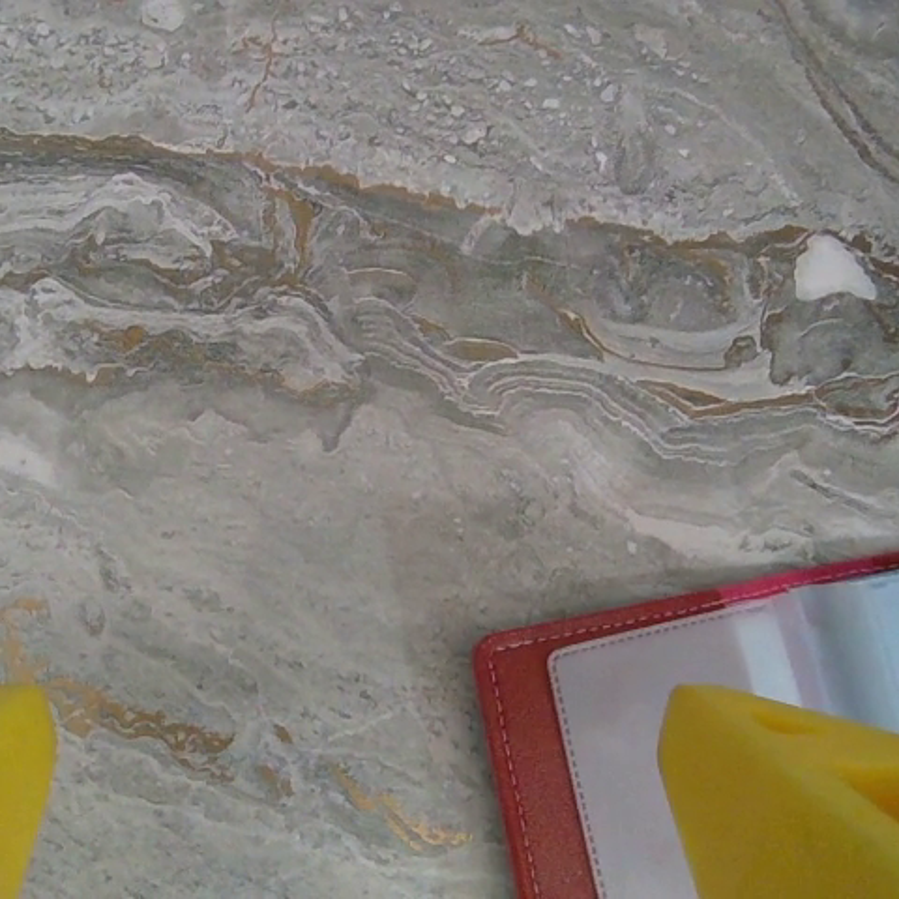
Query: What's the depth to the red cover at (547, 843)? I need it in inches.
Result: It's roughly 6.1 inches from the lens.
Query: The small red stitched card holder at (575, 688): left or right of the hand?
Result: Right!
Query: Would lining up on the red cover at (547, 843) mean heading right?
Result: Yes.
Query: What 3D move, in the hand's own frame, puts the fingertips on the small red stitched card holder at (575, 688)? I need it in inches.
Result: Shift 1.9 inches right, 1.8 inches down and 2.2 inches forward.
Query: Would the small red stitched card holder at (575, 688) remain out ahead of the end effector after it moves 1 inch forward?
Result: Yes.
